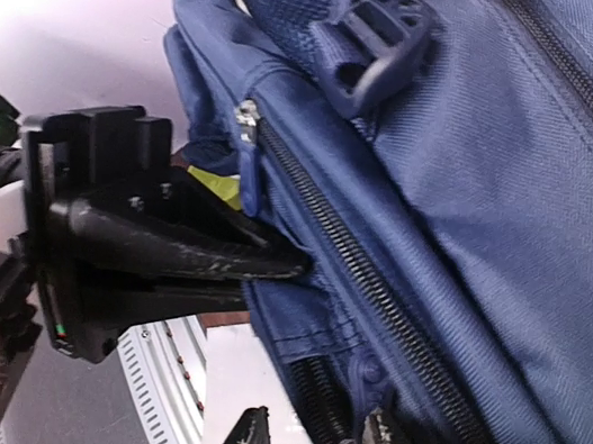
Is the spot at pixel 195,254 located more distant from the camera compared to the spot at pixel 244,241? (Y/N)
N

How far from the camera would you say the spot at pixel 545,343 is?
about 7.3 centimeters

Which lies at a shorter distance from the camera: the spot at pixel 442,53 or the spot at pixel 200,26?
the spot at pixel 442,53

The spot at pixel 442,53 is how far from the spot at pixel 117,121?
about 12.1 centimeters

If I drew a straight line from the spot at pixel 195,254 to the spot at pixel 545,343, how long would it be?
about 10.3 centimeters

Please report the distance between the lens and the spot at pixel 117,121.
about 13.8 centimeters

